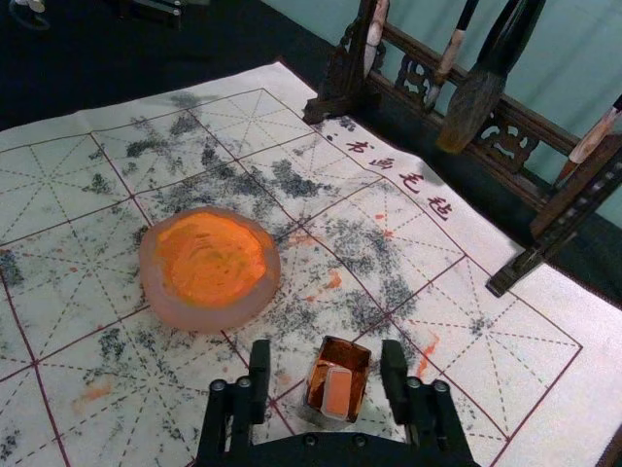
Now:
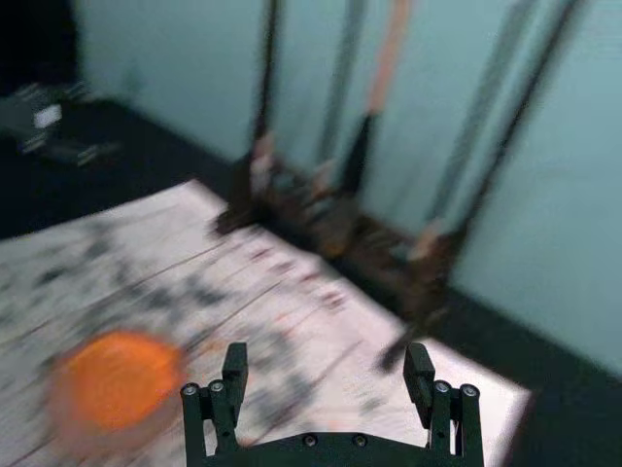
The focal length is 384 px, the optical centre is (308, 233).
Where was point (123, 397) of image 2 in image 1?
[214, 277]
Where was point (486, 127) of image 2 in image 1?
out of view
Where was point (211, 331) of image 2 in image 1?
[304, 222]
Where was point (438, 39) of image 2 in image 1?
out of view
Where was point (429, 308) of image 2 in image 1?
[569, 227]
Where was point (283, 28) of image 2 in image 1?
out of view
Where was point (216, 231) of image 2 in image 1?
[309, 117]
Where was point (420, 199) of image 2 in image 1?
[564, 97]
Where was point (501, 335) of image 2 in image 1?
out of view
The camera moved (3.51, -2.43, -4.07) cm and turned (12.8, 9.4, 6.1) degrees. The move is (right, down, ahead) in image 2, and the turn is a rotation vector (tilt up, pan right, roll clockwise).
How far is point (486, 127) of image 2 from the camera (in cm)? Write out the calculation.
Same point in image 1: out of view, so can't triangulate
Estimated depth ≈ 38.7 cm
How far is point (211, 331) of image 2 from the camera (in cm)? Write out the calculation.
Same point in image 1: (304, 222)
Lens distortion: small
Without the rotation = (304, 222) rotated by (-12.8, -9.4, -6.1) degrees = (243, 313)
Disparity in x = 243 − 211 = 32 px
Pixels from centre = 243 − 308 = -65 px
Depth = (focal length × move right − pixels from centre × move ahead) / disparity = (384 × 3.51 − (-65) × (-4.07)) / 32 = (1347.84 − 264.55) / 32 = 1083.29 / 32 = 33.9 cm
